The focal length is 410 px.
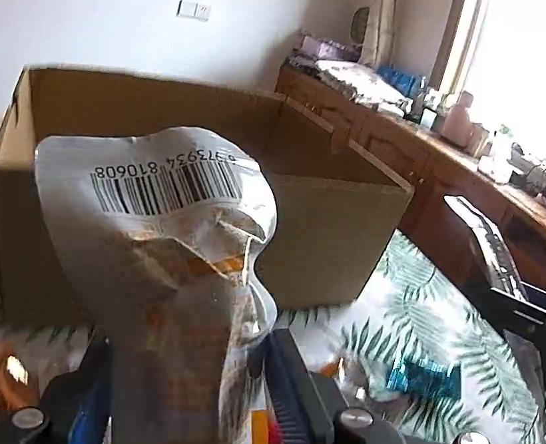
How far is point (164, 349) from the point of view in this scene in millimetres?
93

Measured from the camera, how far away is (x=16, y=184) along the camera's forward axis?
0.171m

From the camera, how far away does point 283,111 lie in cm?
48.4

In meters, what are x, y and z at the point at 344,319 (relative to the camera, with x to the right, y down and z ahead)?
(0.065, 0.085, 0.354)

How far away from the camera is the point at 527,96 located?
156.4 centimetres

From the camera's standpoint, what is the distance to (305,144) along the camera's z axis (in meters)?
0.448

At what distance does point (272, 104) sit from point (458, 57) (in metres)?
1.758

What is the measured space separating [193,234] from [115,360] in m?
0.038

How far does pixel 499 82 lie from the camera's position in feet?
5.523

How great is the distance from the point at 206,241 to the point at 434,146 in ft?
4.967

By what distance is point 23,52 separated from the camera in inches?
61.32

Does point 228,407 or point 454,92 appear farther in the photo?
point 454,92

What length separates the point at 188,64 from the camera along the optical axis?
201.7cm

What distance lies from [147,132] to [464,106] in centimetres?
156.6

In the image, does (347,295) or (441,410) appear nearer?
(441,410)

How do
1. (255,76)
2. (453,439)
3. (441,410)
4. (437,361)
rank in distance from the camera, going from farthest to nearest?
(255,76), (437,361), (441,410), (453,439)

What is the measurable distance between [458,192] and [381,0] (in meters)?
1.157

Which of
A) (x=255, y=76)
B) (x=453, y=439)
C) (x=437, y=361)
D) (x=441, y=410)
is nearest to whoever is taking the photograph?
(x=453, y=439)

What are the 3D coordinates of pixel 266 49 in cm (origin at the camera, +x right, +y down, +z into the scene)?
(-0.7, -96.9, 217.0)

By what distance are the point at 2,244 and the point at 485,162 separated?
148.8cm

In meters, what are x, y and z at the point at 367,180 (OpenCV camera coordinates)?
(0.087, -0.038, 0.370)

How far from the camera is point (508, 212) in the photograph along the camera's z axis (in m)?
1.187

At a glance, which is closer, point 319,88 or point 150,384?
point 150,384
